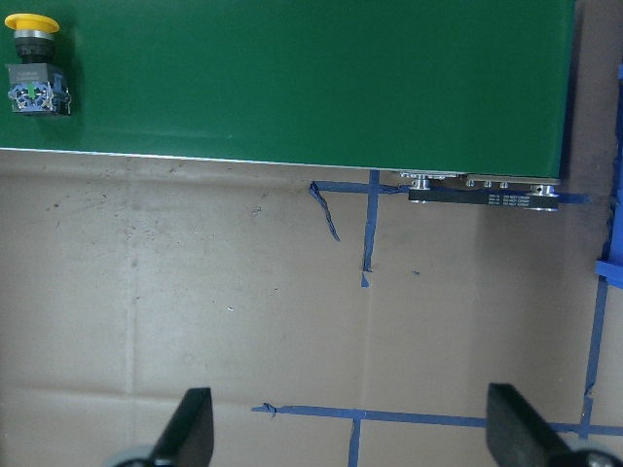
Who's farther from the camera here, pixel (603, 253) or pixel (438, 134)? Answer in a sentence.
Pixel (603, 253) is further away.
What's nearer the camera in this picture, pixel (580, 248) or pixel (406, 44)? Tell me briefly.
Pixel (406, 44), it seems.
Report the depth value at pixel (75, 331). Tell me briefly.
Roughly 48.8 centimetres from the viewpoint.
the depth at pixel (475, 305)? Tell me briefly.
46.7 centimetres.
